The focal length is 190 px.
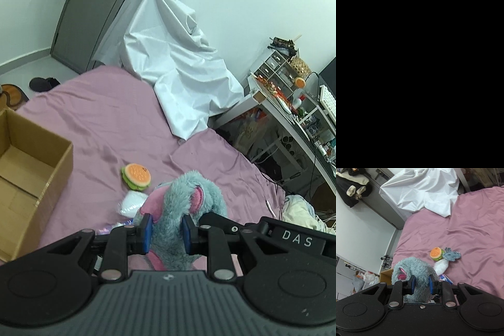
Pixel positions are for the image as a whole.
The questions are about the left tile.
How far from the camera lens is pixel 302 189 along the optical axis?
1167 mm

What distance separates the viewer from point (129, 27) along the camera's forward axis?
1.775ft

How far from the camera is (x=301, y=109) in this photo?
805 mm

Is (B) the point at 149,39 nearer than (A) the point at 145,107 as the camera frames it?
No

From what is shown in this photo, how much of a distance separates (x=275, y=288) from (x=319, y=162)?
32.38 inches

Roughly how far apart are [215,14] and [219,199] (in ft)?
3.391

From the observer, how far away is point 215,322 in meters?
0.038

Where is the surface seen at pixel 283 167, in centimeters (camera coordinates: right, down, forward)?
(77.0, -1.0, 112.1)

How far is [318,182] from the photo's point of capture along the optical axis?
107.6cm

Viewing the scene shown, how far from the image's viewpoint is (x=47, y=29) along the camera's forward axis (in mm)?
944

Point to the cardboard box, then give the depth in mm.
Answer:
[15, 181], 256 mm

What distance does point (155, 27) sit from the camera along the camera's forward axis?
620 mm

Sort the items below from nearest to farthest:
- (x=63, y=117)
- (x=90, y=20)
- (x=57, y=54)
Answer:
(x=63, y=117), (x=90, y=20), (x=57, y=54)

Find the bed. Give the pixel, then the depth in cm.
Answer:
(107, 124), 44.1 cm

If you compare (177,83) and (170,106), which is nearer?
(170,106)

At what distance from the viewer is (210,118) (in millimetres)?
765

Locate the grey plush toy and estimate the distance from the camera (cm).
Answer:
(196, 196), 15.1 cm

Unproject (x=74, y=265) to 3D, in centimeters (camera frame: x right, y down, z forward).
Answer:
(-3.5, 3.6, 5.9)

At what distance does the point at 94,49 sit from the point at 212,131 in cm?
104.4

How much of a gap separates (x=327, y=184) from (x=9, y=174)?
5.176 feet
